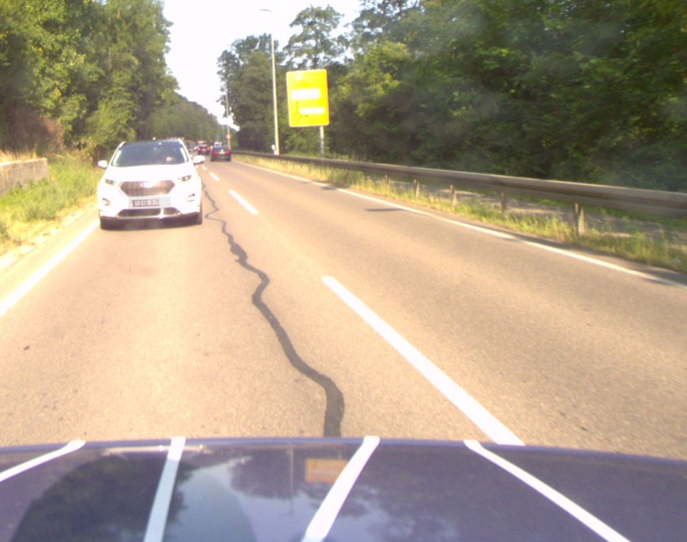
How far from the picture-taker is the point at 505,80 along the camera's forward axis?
18.9 m

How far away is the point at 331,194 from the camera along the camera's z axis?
1744 centimetres

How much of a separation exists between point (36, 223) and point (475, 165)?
536 inches

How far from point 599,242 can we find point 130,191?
713 centimetres

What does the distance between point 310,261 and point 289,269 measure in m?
0.60

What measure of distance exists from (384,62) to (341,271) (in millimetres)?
21576

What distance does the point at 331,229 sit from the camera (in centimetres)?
1082

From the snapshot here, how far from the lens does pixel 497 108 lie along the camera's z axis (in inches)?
750

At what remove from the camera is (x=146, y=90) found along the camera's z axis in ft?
123

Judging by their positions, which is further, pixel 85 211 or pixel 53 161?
pixel 53 161

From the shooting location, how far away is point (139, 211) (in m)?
9.26

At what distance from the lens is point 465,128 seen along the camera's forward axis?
1850cm

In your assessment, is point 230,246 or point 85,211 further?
point 85,211

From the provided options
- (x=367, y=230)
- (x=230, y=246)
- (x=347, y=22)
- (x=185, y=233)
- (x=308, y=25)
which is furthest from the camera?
(x=308, y=25)

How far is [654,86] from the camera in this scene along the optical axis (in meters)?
15.0

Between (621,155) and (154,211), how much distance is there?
441 inches

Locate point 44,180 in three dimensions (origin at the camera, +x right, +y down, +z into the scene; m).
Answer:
(-9.75, -2.72, 16.97)

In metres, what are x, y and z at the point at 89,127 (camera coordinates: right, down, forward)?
(-13.96, -7.67, 28.87)

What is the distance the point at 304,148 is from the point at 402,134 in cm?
2752

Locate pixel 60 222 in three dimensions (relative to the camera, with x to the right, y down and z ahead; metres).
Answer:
(-6.12, -0.90, 11.48)

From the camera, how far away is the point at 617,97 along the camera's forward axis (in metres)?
14.0

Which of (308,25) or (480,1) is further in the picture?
(308,25)

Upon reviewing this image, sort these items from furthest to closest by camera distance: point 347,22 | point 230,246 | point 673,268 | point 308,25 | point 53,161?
1. point 308,25
2. point 347,22
3. point 53,161
4. point 230,246
5. point 673,268
